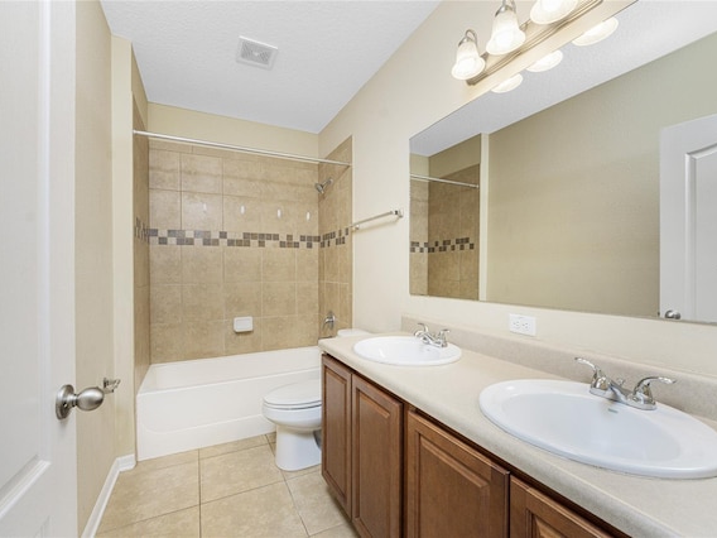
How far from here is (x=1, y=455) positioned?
0.45 metres

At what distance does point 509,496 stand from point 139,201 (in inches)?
102

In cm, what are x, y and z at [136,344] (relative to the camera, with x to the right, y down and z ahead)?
(-141, 48, 202)

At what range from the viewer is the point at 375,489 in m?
1.16

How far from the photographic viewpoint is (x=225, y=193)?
287cm

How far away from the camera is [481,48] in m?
1.39

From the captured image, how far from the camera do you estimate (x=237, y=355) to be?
290cm

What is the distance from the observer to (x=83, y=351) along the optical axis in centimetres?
137

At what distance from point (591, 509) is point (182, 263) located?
2925 millimetres

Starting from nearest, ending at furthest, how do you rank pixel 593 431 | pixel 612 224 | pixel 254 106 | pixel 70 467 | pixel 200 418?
pixel 70 467 < pixel 593 431 < pixel 612 224 < pixel 200 418 < pixel 254 106

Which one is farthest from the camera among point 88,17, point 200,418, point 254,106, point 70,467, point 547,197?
point 254,106

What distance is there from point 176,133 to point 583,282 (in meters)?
3.04

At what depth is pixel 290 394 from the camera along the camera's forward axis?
1980 mm

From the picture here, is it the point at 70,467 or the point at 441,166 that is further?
the point at 441,166

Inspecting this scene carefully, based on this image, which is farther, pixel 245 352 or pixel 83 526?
pixel 245 352

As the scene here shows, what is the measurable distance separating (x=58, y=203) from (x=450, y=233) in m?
1.50

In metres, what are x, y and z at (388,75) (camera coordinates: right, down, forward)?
(0.19, -1.25, 2.04)

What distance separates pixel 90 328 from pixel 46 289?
114cm

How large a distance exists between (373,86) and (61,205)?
6.84 ft

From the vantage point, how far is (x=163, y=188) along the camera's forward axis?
264 cm

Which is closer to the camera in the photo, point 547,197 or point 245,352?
point 547,197

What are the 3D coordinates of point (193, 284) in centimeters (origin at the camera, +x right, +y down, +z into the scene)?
(-143, 13, 275)

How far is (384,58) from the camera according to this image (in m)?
2.04
